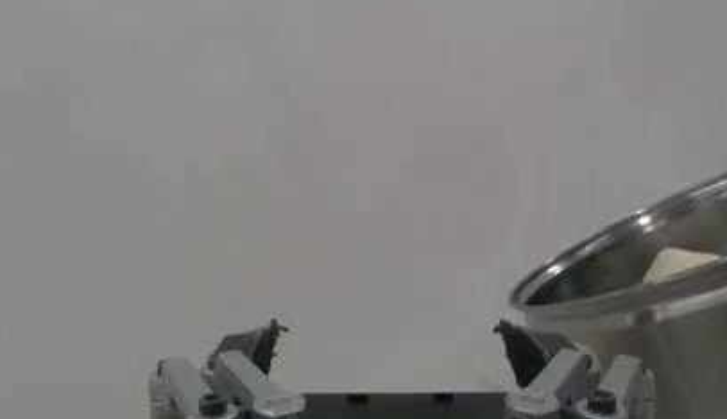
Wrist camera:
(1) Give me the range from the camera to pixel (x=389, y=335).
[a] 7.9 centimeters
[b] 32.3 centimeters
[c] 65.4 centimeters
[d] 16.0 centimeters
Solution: [c] 65.4 centimeters
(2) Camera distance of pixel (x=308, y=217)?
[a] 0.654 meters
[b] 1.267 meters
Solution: [a] 0.654 meters
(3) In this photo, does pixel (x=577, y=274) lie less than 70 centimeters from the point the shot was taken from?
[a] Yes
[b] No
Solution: [a] Yes
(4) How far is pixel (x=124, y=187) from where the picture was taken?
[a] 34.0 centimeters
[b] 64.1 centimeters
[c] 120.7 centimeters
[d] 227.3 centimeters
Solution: [b] 64.1 centimeters
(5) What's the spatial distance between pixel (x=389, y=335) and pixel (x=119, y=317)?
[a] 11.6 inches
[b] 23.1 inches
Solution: [a] 11.6 inches
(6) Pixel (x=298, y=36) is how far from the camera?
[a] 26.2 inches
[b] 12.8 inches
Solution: [a] 26.2 inches
